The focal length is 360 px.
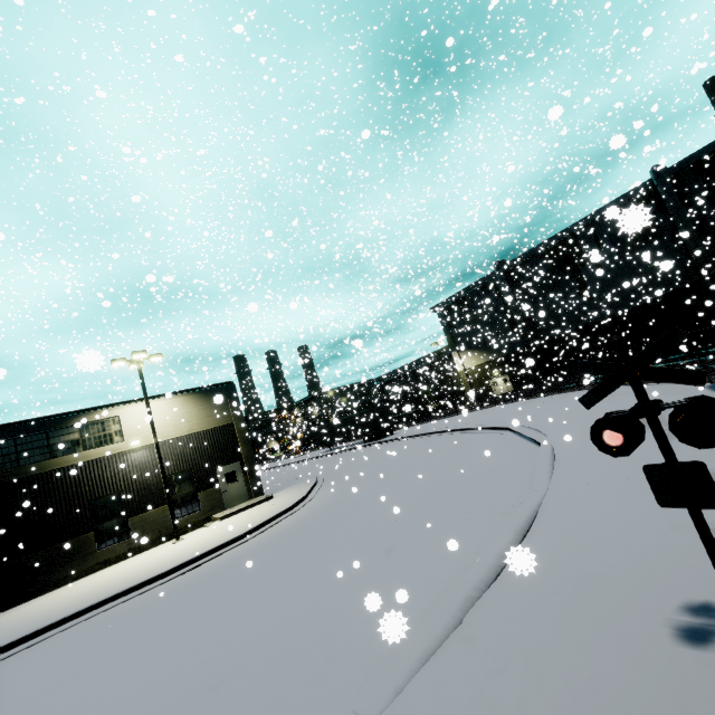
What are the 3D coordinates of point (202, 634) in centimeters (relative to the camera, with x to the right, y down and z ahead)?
(-311, 555, 718)

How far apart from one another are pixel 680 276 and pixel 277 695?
146 feet

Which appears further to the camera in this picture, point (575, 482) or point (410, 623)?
point (575, 482)

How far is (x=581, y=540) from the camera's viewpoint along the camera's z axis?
18.4ft

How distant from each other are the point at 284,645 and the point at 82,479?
17901mm

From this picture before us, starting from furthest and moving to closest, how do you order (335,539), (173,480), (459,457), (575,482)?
1. (173,480)
2. (459,457)
3. (335,539)
4. (575,482)

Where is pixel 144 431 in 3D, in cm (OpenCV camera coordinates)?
(-1216, 424, 2042)

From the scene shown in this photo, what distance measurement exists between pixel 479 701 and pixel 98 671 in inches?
304

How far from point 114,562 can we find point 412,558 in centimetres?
1789

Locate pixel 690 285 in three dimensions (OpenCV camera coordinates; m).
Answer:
(19.05, -4.12, 20.42)

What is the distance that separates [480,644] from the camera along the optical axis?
405 centimetres

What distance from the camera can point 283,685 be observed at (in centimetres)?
486

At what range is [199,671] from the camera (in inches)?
230

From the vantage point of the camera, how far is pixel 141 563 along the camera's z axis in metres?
14.8

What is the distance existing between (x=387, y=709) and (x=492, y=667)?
1142 millimetres

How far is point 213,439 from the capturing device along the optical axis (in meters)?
22.4

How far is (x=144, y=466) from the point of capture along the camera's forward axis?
1991cm

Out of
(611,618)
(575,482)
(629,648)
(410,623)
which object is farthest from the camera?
(575,482)

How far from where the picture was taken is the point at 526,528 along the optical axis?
258 inches

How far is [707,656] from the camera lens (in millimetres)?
3061

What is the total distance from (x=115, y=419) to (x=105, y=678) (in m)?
16.2

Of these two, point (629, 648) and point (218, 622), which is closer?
point (629, 648)

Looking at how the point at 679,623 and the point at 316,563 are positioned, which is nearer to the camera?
the point at 679,623
